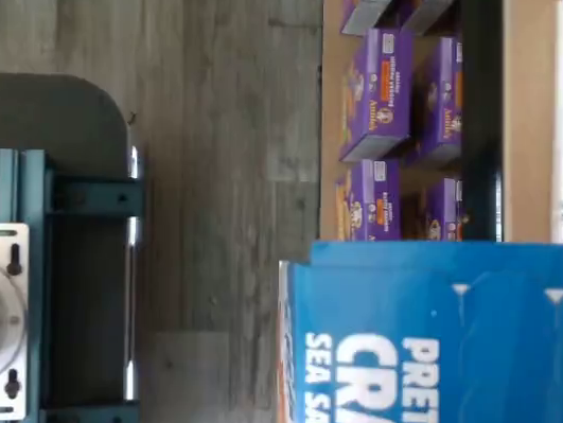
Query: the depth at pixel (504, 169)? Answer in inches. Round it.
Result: Close to 14 in.
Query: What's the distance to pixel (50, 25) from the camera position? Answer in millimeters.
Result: Around 1056 mm.
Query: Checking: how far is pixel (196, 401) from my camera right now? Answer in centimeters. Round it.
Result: Somewhere near 101 cm.
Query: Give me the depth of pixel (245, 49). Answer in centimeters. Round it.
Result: Depth: 109 cm.
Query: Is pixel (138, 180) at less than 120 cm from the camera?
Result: yes
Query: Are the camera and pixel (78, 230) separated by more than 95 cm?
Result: no
